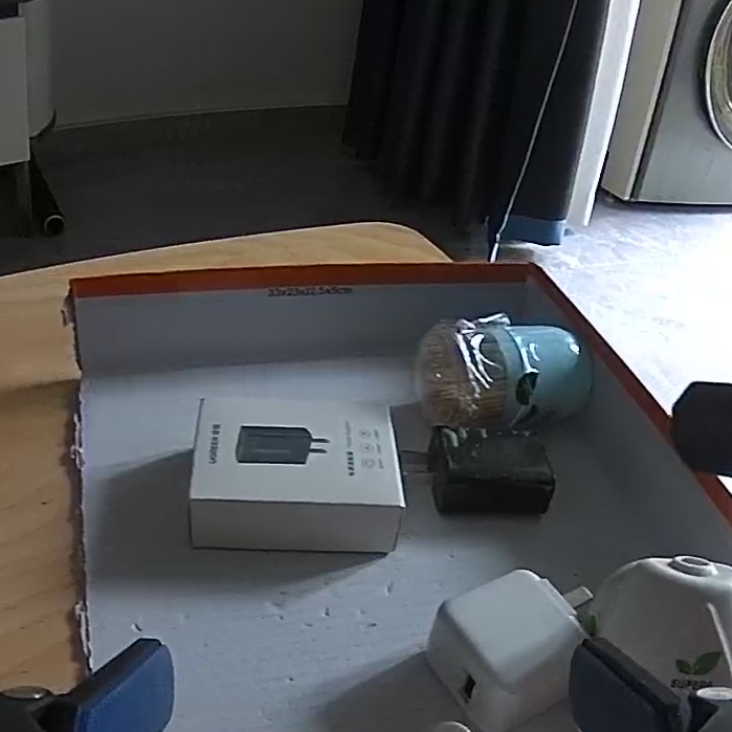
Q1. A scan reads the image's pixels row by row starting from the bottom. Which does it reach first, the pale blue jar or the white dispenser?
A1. The white dispenser

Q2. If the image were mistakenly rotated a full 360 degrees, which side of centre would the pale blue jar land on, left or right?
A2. Right

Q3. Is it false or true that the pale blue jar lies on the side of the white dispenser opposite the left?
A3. False

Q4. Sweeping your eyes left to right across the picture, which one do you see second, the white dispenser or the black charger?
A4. The white dispenser

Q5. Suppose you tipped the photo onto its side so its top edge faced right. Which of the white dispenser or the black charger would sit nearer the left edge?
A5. The white dispenser

